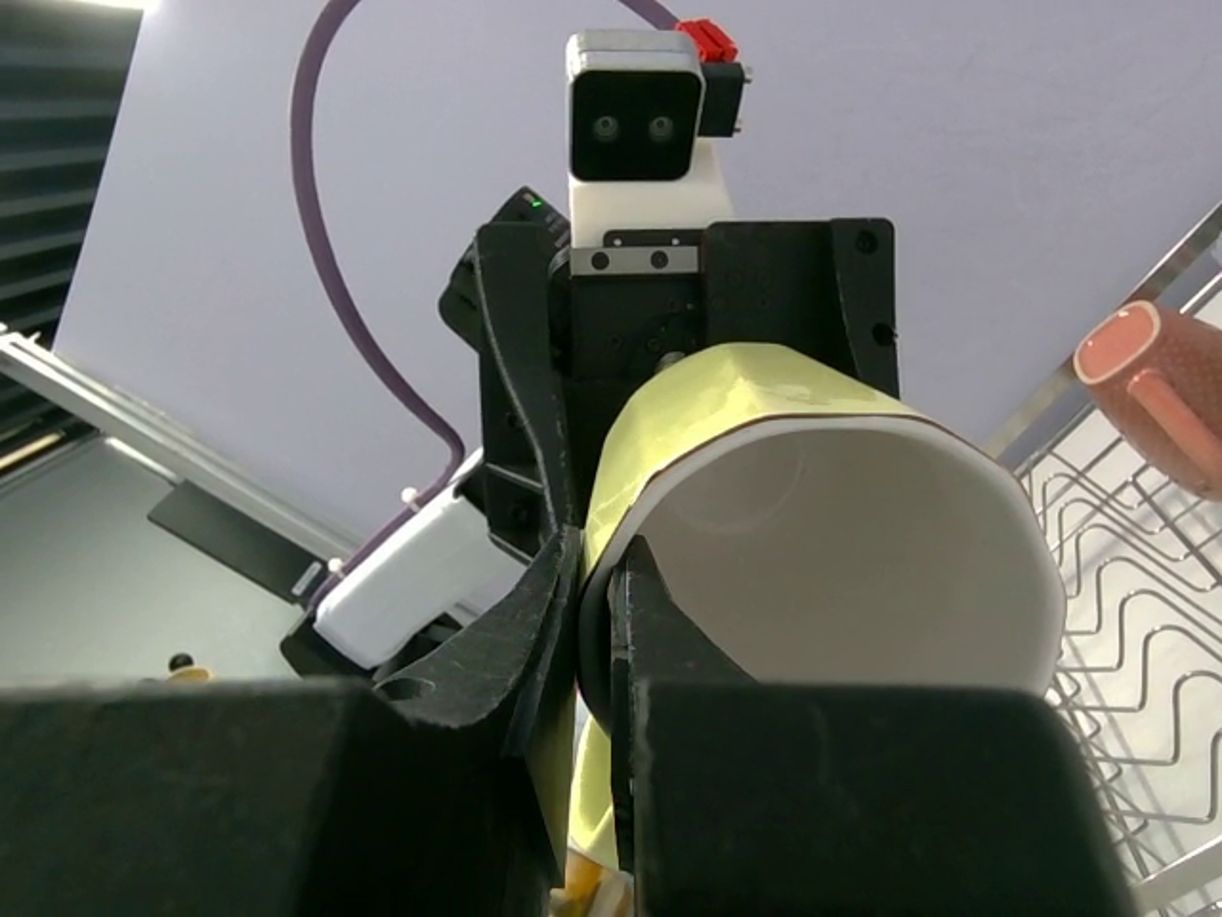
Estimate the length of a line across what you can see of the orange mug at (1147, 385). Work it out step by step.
Physical size ≈ 8.5 cm
Opposite edges: (1147, 302), (1147, 459)
Size in pixels = 459 − 302 = 157 px
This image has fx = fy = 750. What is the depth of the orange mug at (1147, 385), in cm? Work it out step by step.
Distance from the camera = focal length × physical size ÷ size in pixels = 750 × 8.5 ÷ 157 = 40.6 cm
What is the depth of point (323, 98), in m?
0.644
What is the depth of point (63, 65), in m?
2.382
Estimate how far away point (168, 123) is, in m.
0.678
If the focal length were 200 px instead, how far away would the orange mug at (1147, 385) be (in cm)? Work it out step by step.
Distance from the camera = focal length × physical size ÷ size in pixels = 200 × 8.5 ÷ 157 = 10.8 cm
